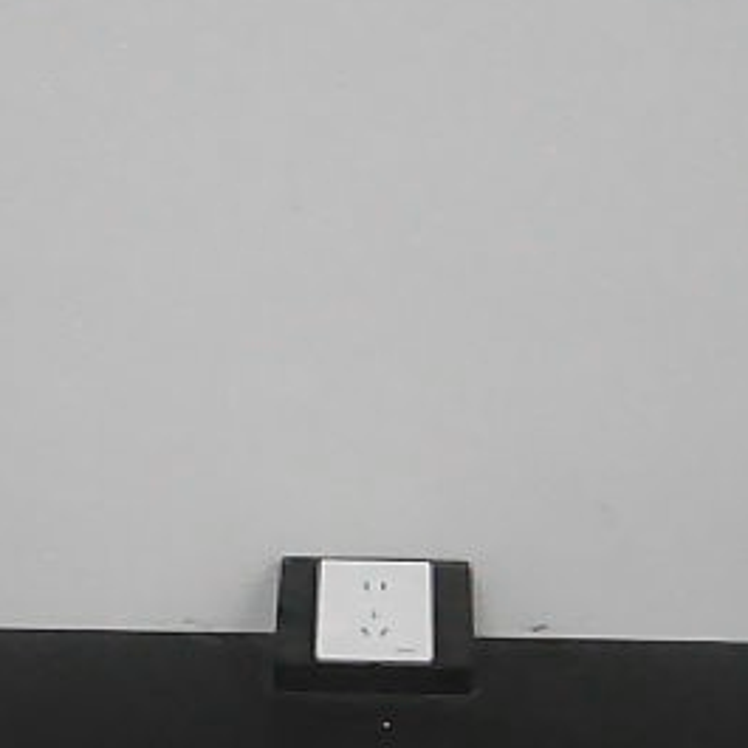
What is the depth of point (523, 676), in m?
1.041
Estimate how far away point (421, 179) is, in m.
0.941
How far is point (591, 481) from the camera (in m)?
1.019
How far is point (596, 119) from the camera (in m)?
0.924
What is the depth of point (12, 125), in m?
0.939
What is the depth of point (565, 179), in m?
0.937
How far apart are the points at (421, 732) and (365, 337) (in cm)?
28.3
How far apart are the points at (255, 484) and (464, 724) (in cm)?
23.7
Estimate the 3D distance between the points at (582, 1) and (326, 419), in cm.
32.9
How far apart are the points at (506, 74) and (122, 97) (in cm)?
25.4
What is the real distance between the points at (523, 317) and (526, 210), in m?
0.074
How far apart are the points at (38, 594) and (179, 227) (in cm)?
31.0
